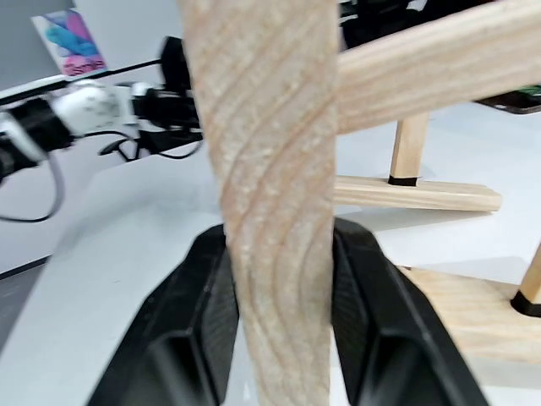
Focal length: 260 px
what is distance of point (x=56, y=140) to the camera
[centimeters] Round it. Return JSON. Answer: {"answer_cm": 32}
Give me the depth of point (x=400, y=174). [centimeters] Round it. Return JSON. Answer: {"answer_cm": 28}
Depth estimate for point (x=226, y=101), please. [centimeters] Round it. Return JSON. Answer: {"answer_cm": 6}
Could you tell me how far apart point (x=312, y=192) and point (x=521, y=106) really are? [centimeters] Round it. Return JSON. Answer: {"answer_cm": 68}
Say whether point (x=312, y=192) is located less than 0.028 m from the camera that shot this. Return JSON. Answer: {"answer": false}
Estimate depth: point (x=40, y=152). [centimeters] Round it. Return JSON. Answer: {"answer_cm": 31}
